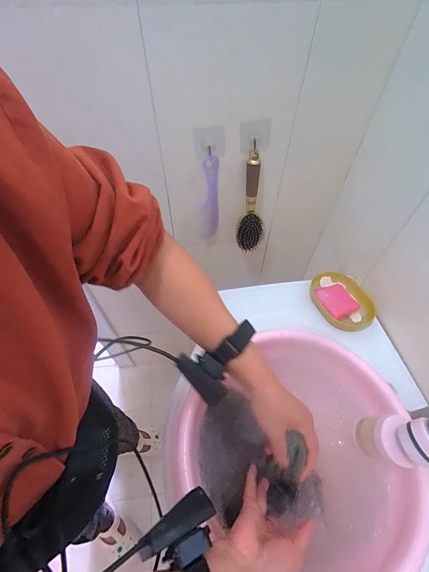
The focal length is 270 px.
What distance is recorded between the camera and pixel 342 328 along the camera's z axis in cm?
53.4

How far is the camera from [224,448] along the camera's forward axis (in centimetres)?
42.4

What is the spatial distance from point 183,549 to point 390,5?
2.390ft

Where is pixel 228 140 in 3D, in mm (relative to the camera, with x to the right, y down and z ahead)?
(25, -267, 506)

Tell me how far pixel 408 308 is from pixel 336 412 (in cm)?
24.4

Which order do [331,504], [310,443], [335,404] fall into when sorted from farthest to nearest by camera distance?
[335,404] > [331,504] > [310,443]

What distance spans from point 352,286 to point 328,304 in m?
0.08

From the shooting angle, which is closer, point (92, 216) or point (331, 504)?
point (92, 216)

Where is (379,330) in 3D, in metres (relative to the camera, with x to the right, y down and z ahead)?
(0.329, 0.089, 0.549)

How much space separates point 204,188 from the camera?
1.914 feet

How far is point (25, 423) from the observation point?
0.23 metres

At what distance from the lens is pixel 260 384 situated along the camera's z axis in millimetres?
328

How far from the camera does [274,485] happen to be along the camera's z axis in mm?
409

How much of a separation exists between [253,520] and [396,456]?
0.558 feet

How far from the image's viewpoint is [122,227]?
0.844 feet

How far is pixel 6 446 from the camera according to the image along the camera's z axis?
20.6cm

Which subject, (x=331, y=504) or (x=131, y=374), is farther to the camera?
(x=131, y=374)

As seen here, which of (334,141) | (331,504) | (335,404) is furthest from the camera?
(334,141)

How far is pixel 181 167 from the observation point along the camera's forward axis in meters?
0.57

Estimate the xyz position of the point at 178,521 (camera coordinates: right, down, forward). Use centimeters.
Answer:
(-3.3, 21.8, 25.4)

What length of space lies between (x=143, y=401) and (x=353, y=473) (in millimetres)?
962

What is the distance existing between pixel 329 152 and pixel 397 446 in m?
0.60

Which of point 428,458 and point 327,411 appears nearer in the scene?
point 428,458
